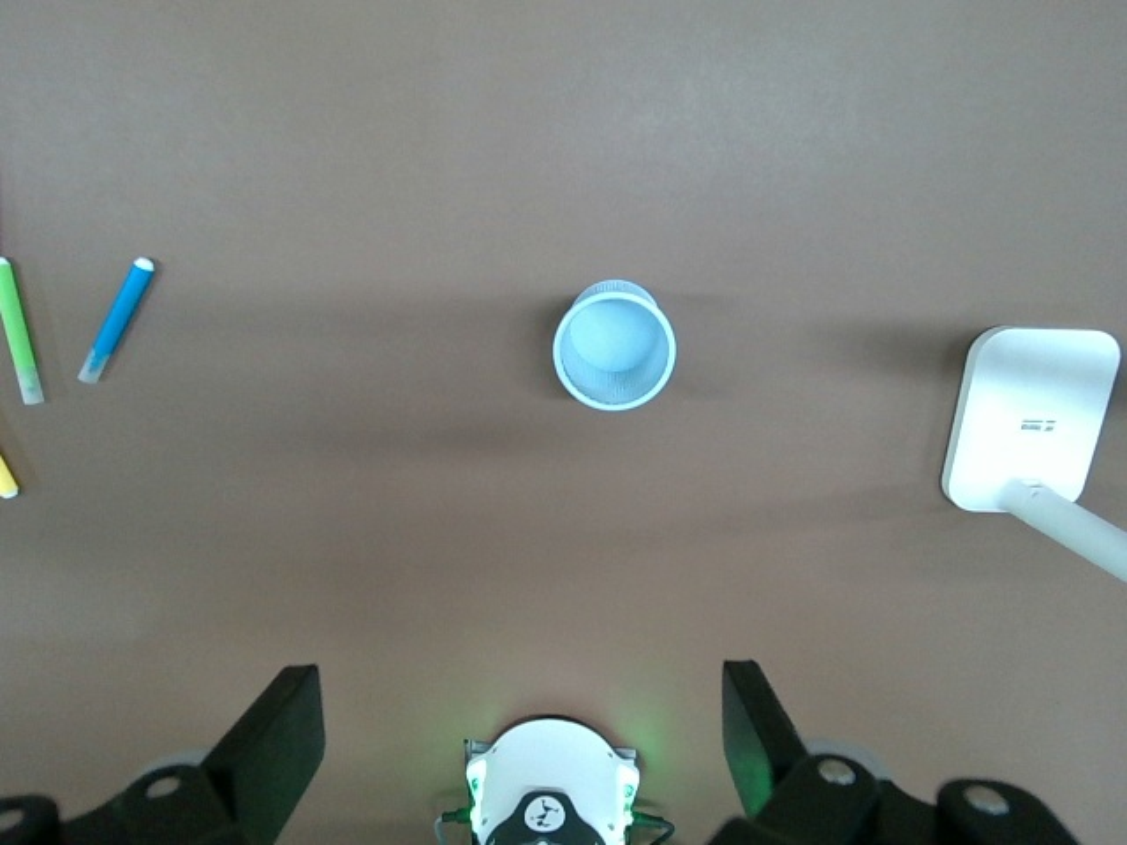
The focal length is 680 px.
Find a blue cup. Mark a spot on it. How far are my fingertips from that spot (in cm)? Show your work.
Where the fingertips would meet: pixel (522, 673), depth ~ 16.4 cm
Blue cup: pixel (617, 345), depth ~ 59.4 cm
Forward = object depth - fingertip depth = 59.4 - 16.4 = 43.0 cm
Right of the fingertips ~ 5.4 cm
Down from the fingertips ~ -12.9 cm
Distance = sqrt(forward**2 + right**2 + down**2) = sqrt(43.0**2 + 5.4**2 + (-12.9)**2) = 45.2 cm
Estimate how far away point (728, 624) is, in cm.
68.6
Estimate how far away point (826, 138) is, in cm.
53.9
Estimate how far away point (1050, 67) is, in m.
0.52
